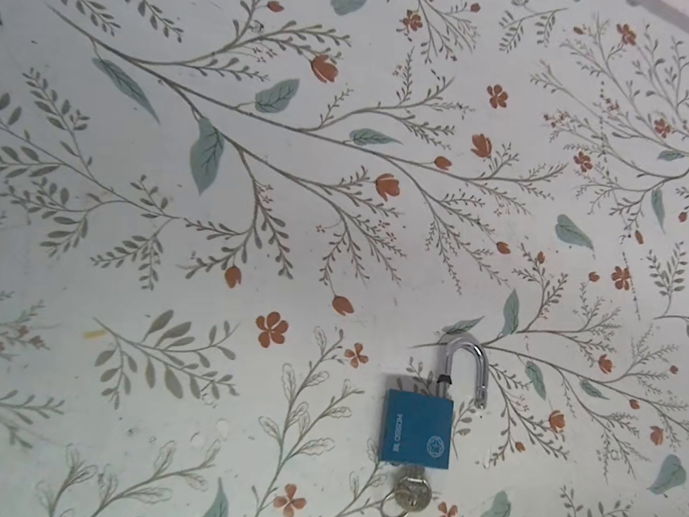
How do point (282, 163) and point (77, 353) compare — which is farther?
point (282, 163)

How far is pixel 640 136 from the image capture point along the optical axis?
0.395 meters

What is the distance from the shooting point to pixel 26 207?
10.83 inches

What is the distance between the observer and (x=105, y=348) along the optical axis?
0.262 metres

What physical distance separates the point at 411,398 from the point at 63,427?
0.510 ft

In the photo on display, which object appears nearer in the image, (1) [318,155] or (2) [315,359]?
(2) [315,359]

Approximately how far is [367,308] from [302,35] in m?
0.157

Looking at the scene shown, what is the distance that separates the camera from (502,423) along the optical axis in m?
0.293

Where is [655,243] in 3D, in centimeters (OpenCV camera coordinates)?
(22.5, -1.1, 36.5)

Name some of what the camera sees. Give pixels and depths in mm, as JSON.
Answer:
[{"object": "blue padlock", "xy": [417, 427], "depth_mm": 267}, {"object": "key", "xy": [410, 497], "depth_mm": 266}]

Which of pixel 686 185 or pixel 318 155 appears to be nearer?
pixel 318 155

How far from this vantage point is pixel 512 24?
394mm

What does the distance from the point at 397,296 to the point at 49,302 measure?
163 mm

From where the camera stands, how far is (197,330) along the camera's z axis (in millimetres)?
273

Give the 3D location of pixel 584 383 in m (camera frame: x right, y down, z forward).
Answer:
(0.150, 0.073, 0.315)

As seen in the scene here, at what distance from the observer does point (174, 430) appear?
10.08 inches

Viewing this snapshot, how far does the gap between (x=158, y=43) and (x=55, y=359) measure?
161 millimetres

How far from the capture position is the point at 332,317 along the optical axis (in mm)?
291
